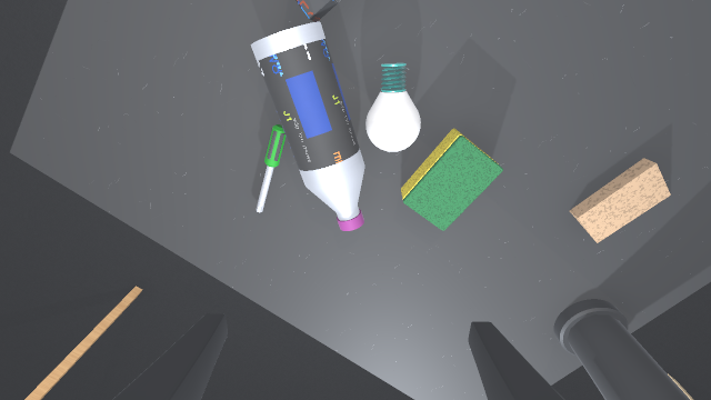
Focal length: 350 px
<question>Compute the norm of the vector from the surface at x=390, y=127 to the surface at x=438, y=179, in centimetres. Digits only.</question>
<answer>8</answer>
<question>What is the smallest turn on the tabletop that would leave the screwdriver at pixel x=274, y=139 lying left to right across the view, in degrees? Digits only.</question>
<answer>71</answer>
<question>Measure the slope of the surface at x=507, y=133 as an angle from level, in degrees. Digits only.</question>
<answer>0</answer>
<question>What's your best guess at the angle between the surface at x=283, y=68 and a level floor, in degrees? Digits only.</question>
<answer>9</answer>
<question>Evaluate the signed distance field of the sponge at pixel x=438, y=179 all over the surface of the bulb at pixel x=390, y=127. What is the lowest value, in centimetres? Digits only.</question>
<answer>3</answer>
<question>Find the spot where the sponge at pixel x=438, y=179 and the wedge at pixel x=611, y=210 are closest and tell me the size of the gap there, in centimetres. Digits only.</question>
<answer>12</answer>
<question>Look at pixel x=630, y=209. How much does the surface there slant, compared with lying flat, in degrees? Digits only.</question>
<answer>17</answer>
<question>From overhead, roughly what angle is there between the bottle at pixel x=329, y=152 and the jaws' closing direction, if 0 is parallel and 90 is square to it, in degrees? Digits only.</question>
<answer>71</answer>
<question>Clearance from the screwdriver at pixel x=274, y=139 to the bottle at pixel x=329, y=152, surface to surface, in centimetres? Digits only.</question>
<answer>1</answer>
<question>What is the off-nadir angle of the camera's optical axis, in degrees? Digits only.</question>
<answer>24</answer>
